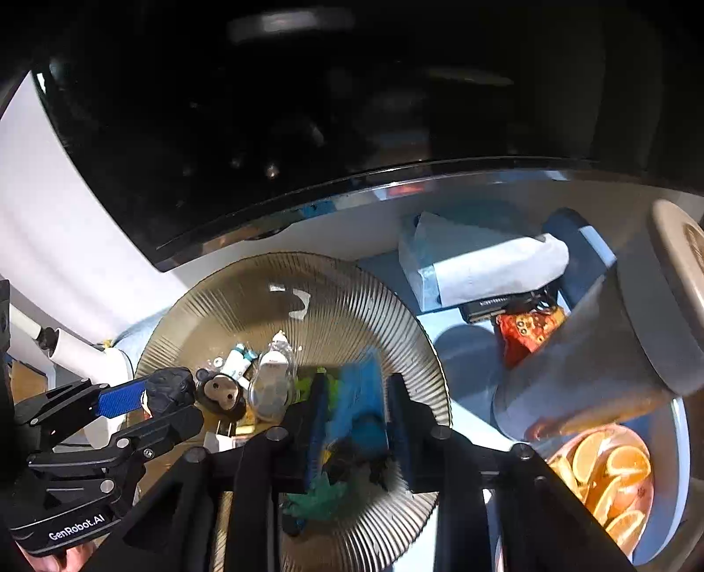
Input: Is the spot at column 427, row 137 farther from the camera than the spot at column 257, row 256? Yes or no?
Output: no
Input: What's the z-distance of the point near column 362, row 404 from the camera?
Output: 180 millimeters
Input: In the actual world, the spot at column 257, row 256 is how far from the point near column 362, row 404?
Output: 148 millimeters
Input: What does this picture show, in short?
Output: Black gripper parts are over a ribbed, see-through bowl of small items, with a grey lidded container and orange slices to the right.
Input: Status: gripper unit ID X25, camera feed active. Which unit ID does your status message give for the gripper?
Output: X25
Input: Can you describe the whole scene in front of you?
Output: I'm looking down at a ribbed, see-through brownish bowl holding a jumble of small colourful items, with black gripper parts reaching over it. To the right are a white packet, a small red and orange packet, a large grey container with a lid, and a dish with orange slices on it. A large glossy black surface fills the top of the view.
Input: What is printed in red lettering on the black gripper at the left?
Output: The lettering is white, not red; it reads GenRobot.AI.
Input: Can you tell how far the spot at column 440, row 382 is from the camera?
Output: 150 millimeters
